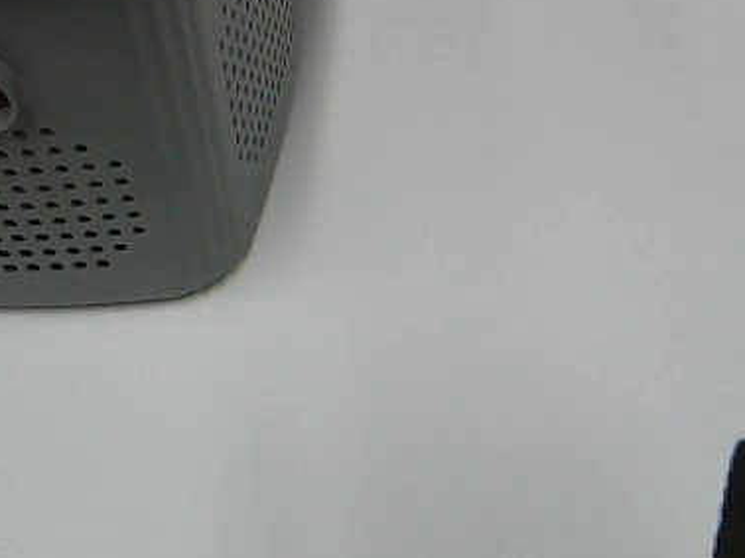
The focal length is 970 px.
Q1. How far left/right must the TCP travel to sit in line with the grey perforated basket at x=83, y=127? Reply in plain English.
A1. Probably 92 millimeters left.

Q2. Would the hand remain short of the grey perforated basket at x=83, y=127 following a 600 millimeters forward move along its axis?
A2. No

